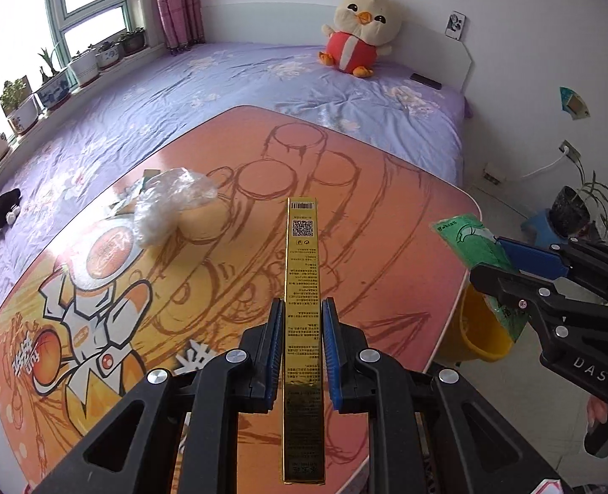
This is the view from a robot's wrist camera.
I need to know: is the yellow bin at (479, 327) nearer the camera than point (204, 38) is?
yes
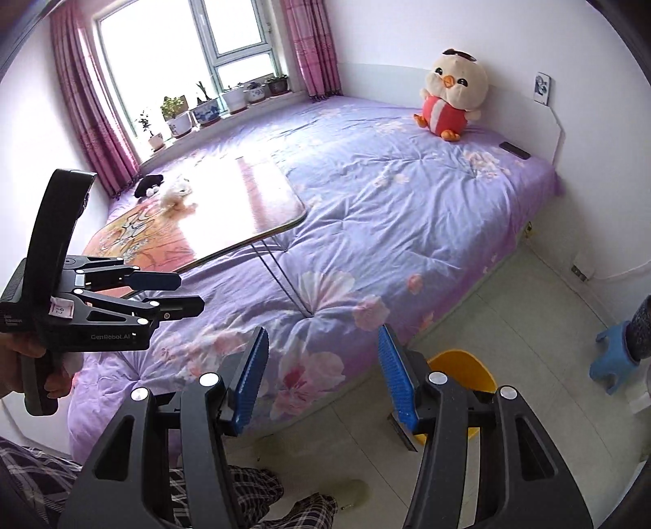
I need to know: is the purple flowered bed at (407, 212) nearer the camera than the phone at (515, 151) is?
yes
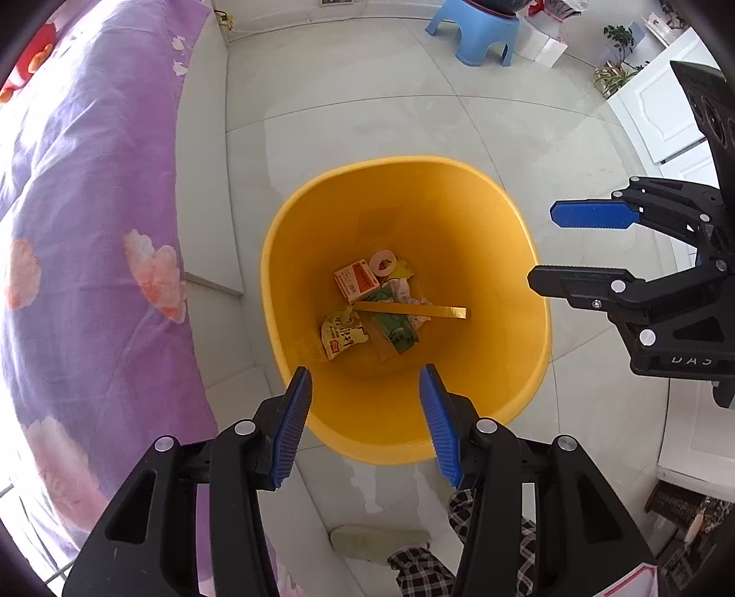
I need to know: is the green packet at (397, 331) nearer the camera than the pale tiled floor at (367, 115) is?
yes
